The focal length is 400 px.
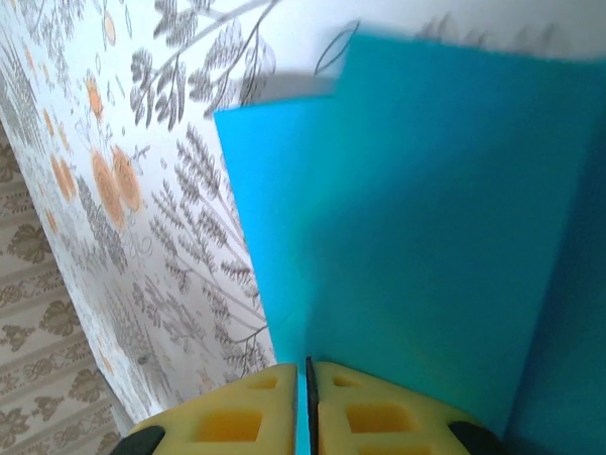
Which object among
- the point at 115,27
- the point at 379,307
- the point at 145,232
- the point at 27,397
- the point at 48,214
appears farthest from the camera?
the point at 27,397

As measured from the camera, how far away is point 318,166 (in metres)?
0.072

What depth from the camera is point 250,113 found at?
0.081 metres

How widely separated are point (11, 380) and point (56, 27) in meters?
0.696

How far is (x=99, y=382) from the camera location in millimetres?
736

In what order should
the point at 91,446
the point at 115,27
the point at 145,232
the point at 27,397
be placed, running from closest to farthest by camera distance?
1. the point at 115,27
2. the point at 145,232
3. the point at 27,397
4. the point at 91,446

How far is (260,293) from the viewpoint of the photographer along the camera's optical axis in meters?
0.104

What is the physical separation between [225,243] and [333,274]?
4.6 centimetres

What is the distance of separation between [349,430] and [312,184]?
0.140 ft

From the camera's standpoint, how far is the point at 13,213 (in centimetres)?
64.0

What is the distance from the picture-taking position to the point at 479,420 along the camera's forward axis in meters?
0.064

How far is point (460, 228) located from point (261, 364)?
89 mm

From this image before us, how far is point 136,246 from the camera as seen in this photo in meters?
0.197

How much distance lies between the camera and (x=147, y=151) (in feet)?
0.464

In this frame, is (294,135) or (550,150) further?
(294,135)

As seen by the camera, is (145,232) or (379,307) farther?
(145,232)

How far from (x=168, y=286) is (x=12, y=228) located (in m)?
0.625

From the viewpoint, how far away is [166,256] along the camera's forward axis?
0.164 m

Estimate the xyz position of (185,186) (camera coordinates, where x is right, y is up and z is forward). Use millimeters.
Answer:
(-38, 13, 125)

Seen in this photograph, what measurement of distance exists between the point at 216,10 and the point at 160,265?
0.395 feet

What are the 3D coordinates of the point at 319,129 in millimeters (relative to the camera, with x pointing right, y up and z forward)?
(3, 17, 69)

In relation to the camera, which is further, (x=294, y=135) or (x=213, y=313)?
(x=213, y=313)

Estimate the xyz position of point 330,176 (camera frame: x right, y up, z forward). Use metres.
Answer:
(0.005, 0.009, 0.071)
